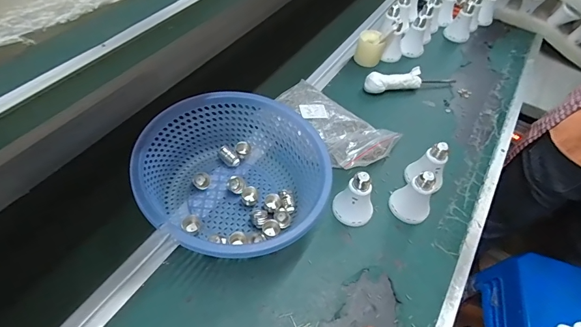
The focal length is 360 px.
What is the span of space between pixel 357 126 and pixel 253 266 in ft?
1.137

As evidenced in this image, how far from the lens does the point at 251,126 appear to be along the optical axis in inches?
24.61

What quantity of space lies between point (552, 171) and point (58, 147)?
3.124 ft

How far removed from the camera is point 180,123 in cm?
57.1

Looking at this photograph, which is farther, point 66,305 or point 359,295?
point 66,305

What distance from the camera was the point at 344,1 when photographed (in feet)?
3.962

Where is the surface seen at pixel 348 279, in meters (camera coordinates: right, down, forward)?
(0.084, 0.168, 0.529)

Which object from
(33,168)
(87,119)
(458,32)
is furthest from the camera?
(458,32)

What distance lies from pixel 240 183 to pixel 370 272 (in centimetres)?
24.5

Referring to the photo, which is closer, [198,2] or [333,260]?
[333,260]

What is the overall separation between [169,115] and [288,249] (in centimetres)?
27.3

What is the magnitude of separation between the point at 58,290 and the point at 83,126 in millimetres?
329

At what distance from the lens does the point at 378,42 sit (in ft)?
2.784

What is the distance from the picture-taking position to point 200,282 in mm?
503

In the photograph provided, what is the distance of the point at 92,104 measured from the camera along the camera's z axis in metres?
0.656

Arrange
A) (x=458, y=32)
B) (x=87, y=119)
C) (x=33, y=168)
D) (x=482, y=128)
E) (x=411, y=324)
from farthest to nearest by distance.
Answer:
(x=458, y=32)
(x=482, y=128)
(x=87, y=119)
(x=33, y=168)
(x=411, y=324)

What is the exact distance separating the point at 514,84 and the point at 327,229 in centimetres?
62.5

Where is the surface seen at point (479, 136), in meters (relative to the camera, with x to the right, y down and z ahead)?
(0.385, -0.054, 0.755)

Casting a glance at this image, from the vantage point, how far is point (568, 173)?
74.2 cm

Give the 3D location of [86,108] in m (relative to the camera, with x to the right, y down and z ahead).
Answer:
(-0.367, -0.098, 0.644)

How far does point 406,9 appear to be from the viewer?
37.87 inches

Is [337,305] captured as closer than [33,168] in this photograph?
Yes

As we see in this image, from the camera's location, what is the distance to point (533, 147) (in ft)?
2.670
